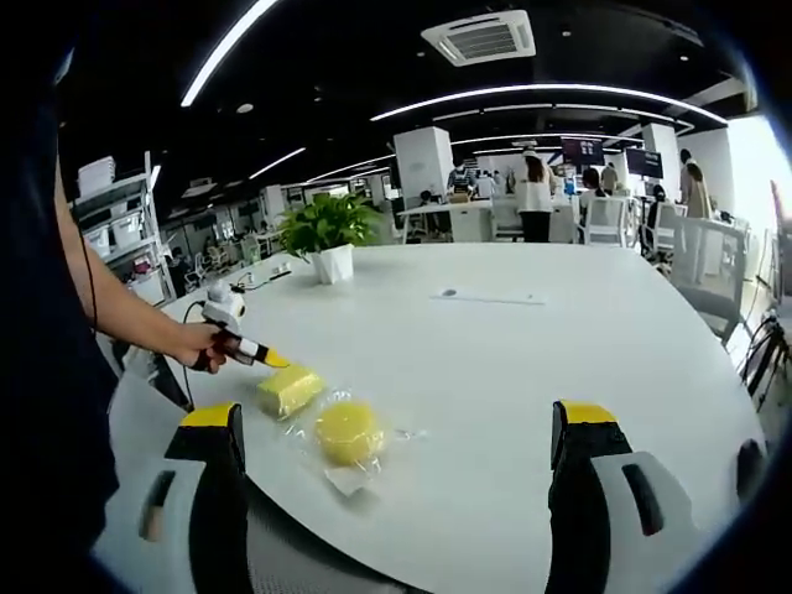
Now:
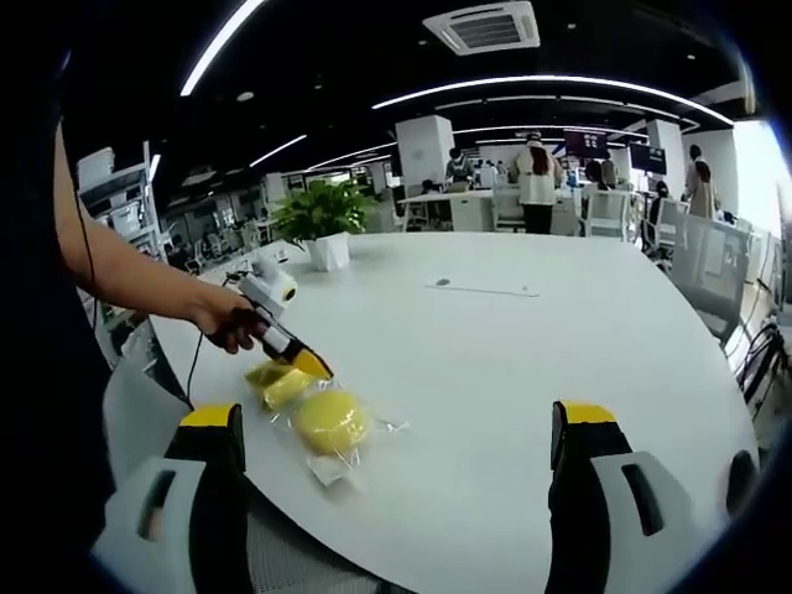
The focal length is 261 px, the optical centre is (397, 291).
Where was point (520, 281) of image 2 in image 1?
[524, 290]
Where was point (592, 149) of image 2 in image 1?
[588, 156]
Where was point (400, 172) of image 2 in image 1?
[398, 184]
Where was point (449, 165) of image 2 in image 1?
[452, 174]
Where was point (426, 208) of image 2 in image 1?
[425, 220]
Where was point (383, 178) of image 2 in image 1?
[381, 190]
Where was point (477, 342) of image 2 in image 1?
[486, 350]
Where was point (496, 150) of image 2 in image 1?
[493, 160]
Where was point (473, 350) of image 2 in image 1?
[483, 359]
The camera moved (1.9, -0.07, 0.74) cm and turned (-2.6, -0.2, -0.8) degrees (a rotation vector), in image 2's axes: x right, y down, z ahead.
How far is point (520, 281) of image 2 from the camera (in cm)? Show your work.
In image 1: (524, 290)
Lens distortion: too large to triangulate
Depth by eye ≈ 60.4 cm
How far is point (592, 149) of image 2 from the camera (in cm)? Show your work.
In image 1: (588, 156)
Lens distortion: too large to triangulate
Depth by eye ≈ 210.1 cm
